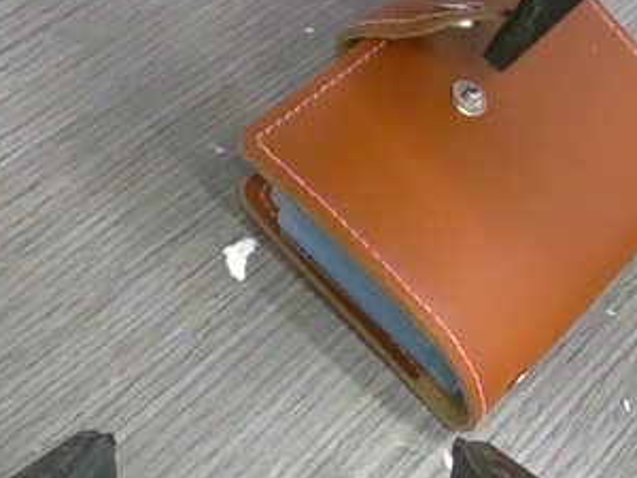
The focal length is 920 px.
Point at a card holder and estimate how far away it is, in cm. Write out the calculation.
Position in the image: (480, 198)
Edge pixels: (350, 32), (602, 291)
Size in pixels = √((602 - 350)² + (291 - 32)²) = 361 px
Actual size ≈ 8.1 cm
Depth = focal length · actual size / size in pixels = 920 · 8.1 / 361 = 20.6 cm
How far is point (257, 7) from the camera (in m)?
0.228
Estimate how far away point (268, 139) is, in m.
0.186
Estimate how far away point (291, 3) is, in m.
0.231
